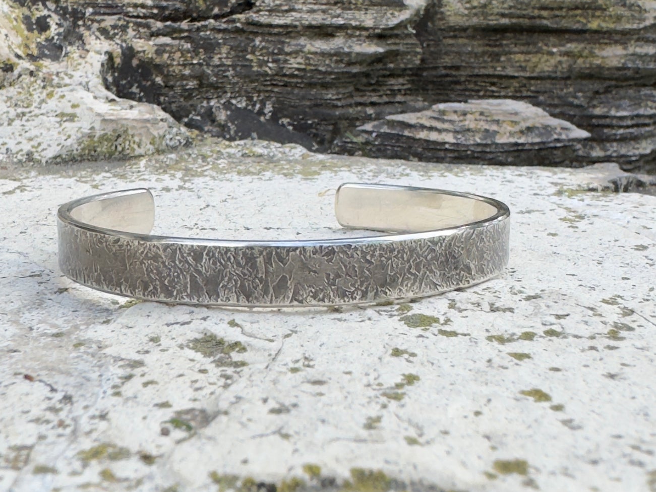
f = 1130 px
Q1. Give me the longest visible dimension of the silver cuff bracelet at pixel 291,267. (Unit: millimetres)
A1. 63mm.

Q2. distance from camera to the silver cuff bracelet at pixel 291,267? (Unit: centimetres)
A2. 15.6cm.

